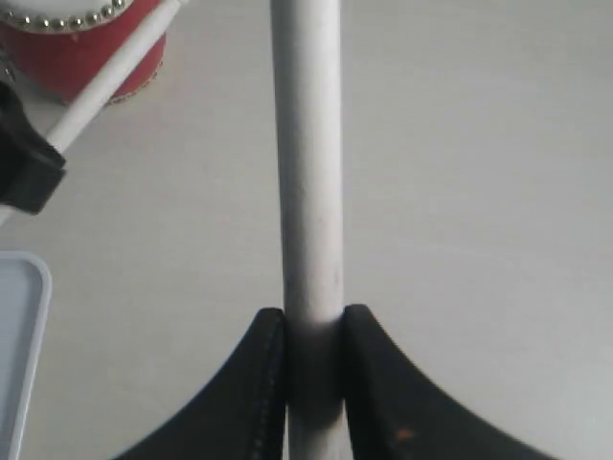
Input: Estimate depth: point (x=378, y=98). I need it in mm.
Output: About 472 mm.
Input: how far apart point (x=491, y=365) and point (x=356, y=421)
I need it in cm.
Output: Best guess: 32.6 cm.
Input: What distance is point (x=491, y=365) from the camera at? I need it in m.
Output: Somewhere near 0.377 m.
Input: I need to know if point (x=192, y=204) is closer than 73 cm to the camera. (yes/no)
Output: yes
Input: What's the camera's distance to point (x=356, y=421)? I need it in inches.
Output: 3.7 in or so.
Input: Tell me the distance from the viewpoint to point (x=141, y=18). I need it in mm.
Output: Depth: 385 mm.
